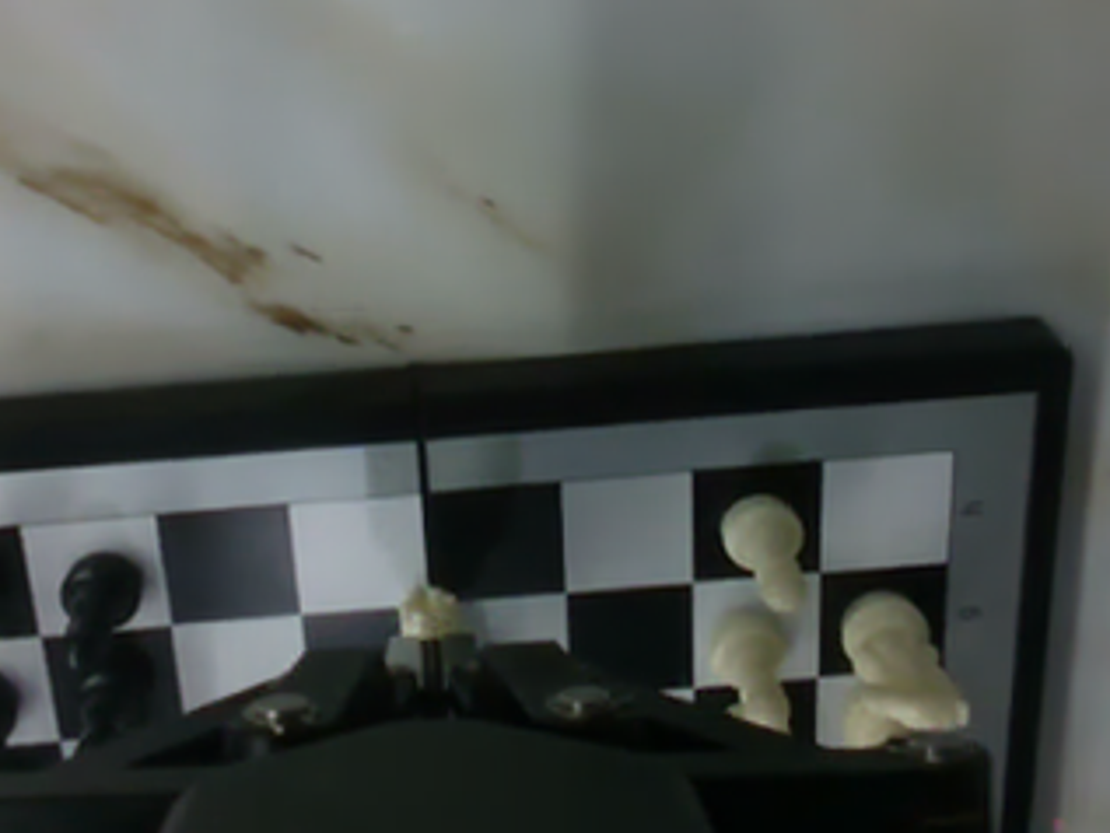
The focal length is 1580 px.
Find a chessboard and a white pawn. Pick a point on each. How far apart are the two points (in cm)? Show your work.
Chessboard: pixel (526, 488), depth ≈ 26.1 cm
White pawn: pixel (758, 523), depth ≈ 25.9 cm
Offset across the image ≈ 3.8 cm
Depth offset = 26.1 − 25.9 = 0.2 cm
Straight-line distance = √(offset across the image² + depth offset²) = √(3.8² + 0.2²) = 3.8 cm
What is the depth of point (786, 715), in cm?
27.7
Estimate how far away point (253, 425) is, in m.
0.256
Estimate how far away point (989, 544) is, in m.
0.270
